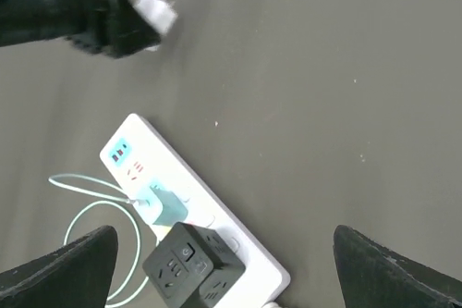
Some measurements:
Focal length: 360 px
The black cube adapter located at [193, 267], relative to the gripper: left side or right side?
Left.

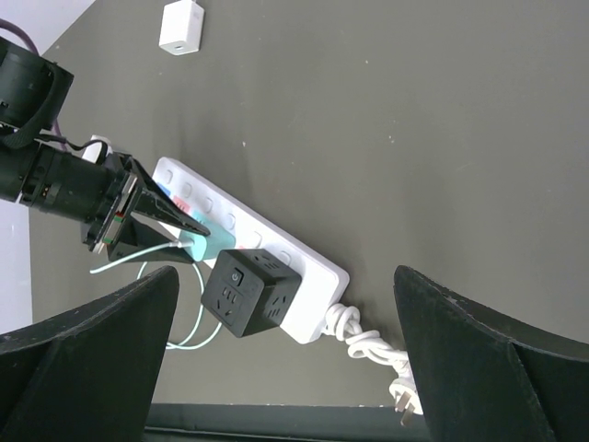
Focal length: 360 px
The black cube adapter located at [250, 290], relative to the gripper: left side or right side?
Left.

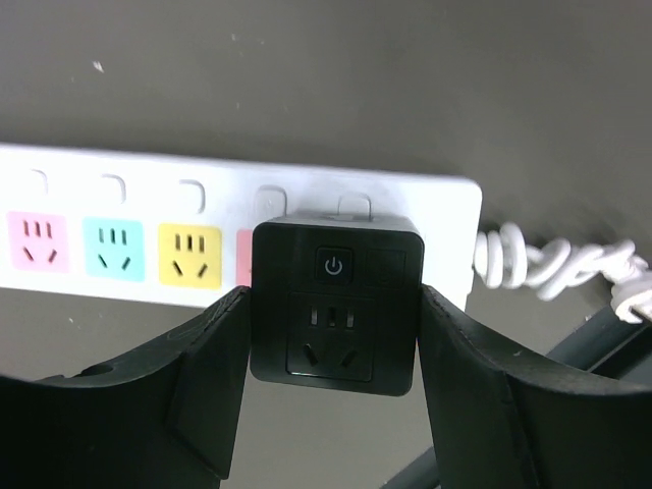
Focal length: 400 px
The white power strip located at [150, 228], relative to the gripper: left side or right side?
Left.

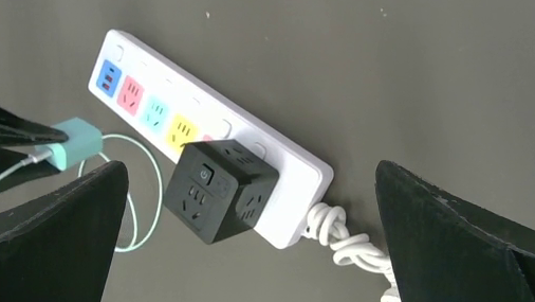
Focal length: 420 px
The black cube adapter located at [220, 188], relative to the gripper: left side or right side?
Left.

